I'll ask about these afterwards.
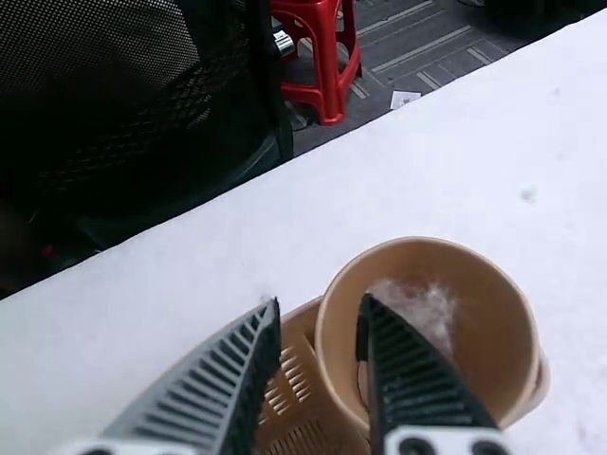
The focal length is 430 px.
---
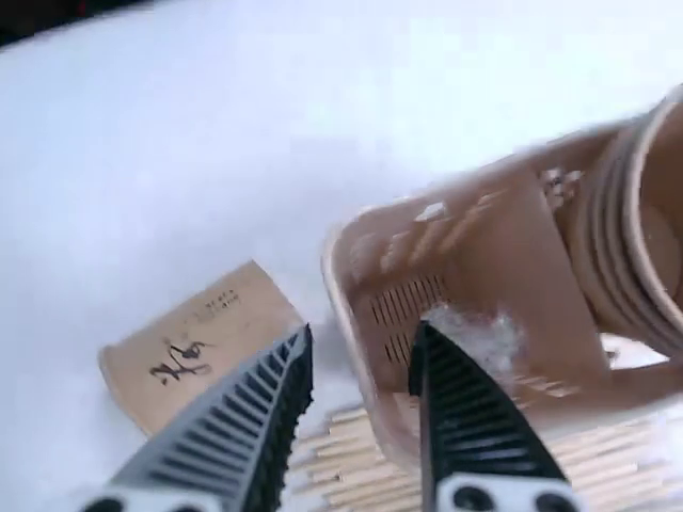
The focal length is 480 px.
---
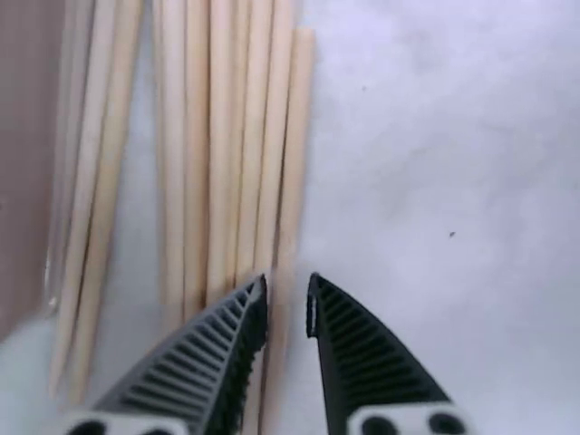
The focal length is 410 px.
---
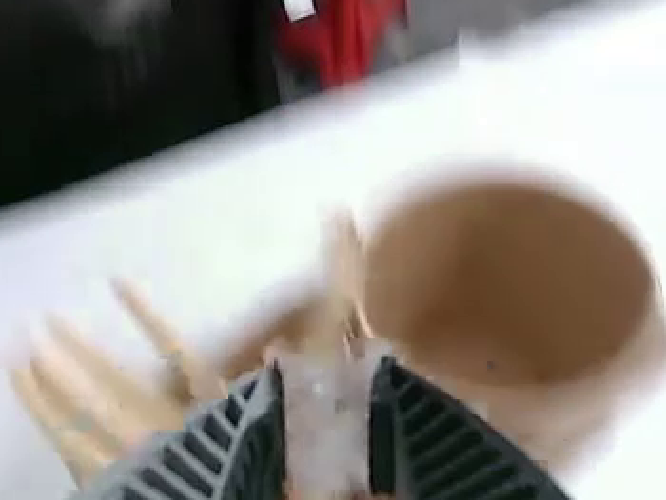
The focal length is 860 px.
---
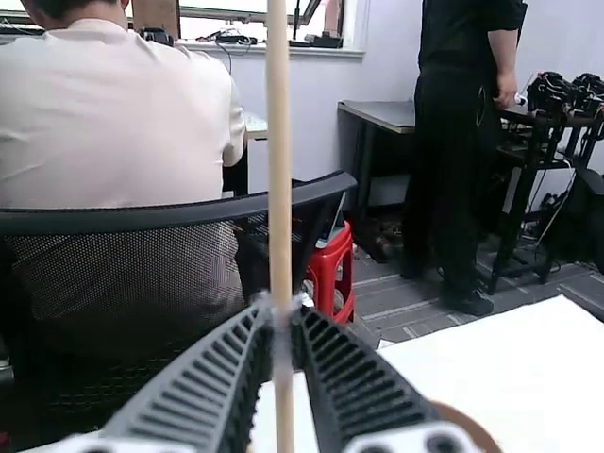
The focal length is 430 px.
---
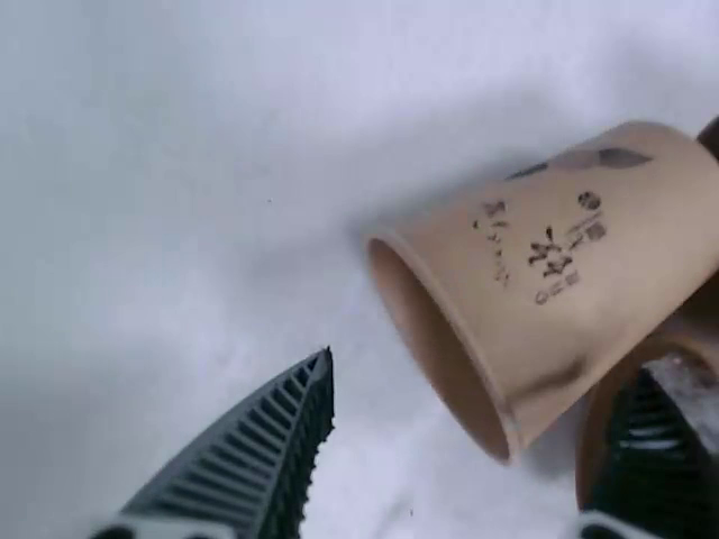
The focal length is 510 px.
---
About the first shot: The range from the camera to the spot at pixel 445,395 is 9.0 cm.
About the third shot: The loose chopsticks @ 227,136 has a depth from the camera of 12.3 cm.
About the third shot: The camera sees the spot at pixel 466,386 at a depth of 14.8 cm.
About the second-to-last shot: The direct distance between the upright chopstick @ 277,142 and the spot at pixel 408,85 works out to 253.2 cm.
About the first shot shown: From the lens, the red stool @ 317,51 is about 124.4 cm away.
